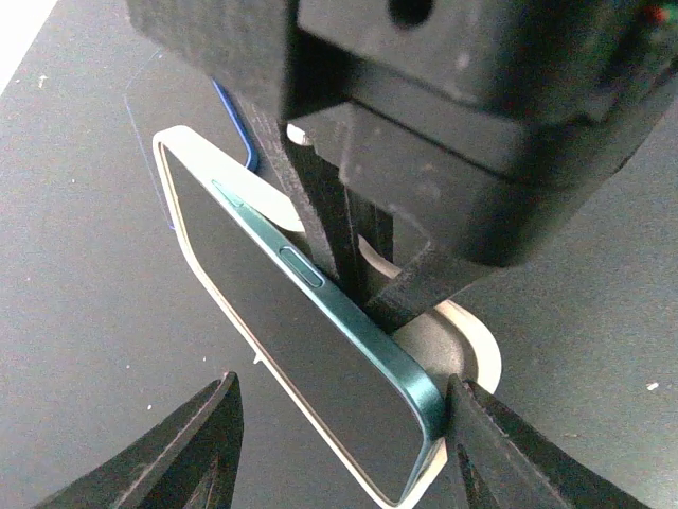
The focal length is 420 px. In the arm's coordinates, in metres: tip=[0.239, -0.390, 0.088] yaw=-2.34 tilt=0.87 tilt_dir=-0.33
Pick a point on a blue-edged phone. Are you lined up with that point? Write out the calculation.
Blue-edged phone: at (368, 398)
Spot straight below the gripper: (362, 400)
Gap right in the image ≈ 0.001 m
Gap up in the image ≈ 0.001 m
Image right, in the arm's axes = (cos(yaw), sin(yaw)) = (cos(-2.34), sin(-2.34)) = (-0.696, -0.718)
Image up, in the arm's axes = (-sin(yaw), cos(yaw)) = (0.718, -0.696)
Move = gap right * image right + gap up * image up = 0.001 * (-0.696, -0.718) + 0.001 * (0.718, -0.696) = (0.000, -0.001) m
Target = tip + move = (0.239, -0.390) + (0.000, -0.001) = (0.239, -0.391) m
Length of the move = sqrt(0.000^2 + (-0.001)^2) = 0.001 m
Lined up (within 0.02 m)? 0.001 < 0.02, so yes
